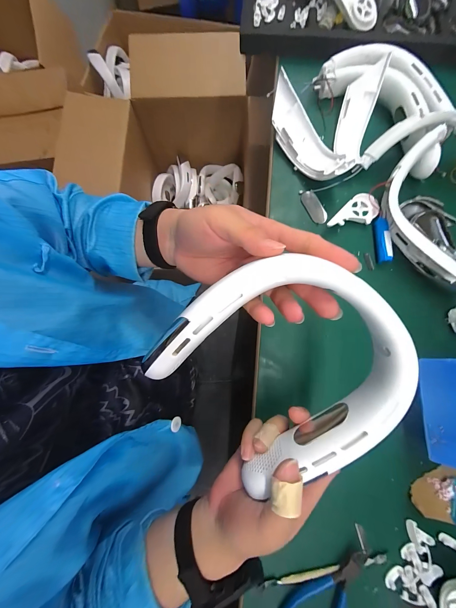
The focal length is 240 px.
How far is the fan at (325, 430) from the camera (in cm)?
20.7
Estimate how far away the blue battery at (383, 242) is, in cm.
35.2
